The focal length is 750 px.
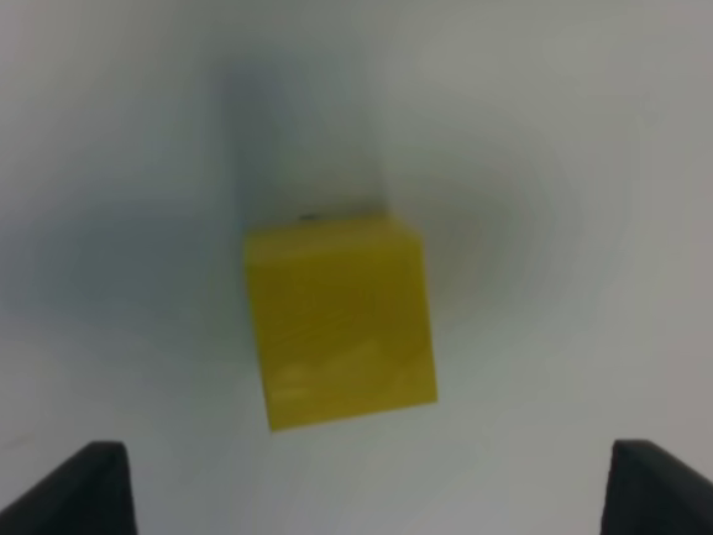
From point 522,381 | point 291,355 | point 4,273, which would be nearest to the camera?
point 291,355

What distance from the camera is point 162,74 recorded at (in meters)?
0.190

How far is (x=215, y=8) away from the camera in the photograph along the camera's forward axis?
0.189m

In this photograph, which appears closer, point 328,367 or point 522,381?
point 328,367

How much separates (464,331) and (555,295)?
0.092 ft

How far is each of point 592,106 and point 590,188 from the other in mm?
22

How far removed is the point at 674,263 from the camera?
217 mm

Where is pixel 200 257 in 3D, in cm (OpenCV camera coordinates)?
(-4.1, -0.3, 20.0)

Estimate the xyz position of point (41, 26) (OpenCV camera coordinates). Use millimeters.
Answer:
(-77, -59, 184)

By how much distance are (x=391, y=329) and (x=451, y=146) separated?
0.191ft

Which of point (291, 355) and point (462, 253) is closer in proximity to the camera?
point (291, 355)

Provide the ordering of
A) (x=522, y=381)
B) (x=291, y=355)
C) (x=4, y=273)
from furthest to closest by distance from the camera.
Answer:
(x=522, y=381)
(x=4, y=273)
(x=291, y=355)

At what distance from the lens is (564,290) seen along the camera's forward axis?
215mm

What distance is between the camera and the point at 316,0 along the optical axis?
0.628 feet

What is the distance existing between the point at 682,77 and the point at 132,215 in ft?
0.498

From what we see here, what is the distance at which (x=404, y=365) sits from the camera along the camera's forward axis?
17.5 centimetres

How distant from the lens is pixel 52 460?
0.205m

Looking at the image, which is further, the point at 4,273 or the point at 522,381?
the point at 522,381

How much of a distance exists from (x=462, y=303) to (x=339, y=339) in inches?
2.08

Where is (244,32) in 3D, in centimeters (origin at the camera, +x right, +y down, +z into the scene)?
(-2.8, -5.9, 19.1)

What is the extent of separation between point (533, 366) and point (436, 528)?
2.22 inches

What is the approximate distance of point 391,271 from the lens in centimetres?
17.0

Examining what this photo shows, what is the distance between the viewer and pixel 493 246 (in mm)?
210
